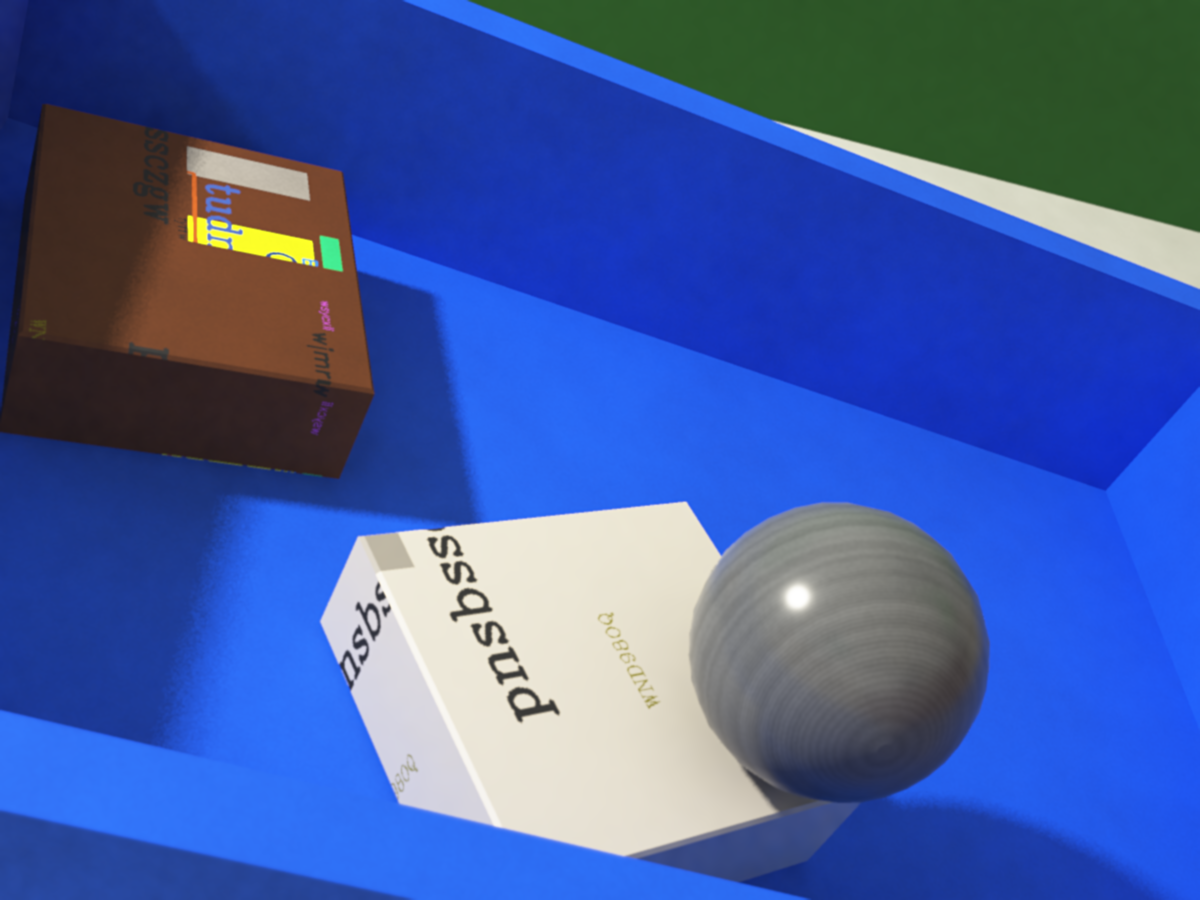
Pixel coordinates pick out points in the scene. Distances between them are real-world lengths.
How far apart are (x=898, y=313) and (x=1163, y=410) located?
0.097 metres

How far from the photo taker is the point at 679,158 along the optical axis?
0.395 m

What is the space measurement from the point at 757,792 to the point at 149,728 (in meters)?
0.117

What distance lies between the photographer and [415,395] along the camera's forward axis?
1.220 feet

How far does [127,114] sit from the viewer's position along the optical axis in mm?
385

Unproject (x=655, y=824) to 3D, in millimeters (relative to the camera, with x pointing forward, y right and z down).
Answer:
(267, 10, 69)

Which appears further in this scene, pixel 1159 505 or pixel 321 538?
pixel 1159 505

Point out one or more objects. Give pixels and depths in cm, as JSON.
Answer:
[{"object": "box", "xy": [559, 688], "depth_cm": 28.1}]

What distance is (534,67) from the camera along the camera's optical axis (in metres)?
0.377

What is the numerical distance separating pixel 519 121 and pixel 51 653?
0.188 m

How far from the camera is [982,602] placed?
40.7 centimetres

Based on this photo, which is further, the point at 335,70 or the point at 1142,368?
the point at 1142,368

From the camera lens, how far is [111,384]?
30.4cm

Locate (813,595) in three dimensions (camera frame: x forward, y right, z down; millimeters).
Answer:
(254, 37, 26)

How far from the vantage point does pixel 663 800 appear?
0.892 ft

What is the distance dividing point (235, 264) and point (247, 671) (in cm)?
9.7

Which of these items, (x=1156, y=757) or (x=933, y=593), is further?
(x=1156, y=757)

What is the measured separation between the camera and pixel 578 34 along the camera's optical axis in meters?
0.770
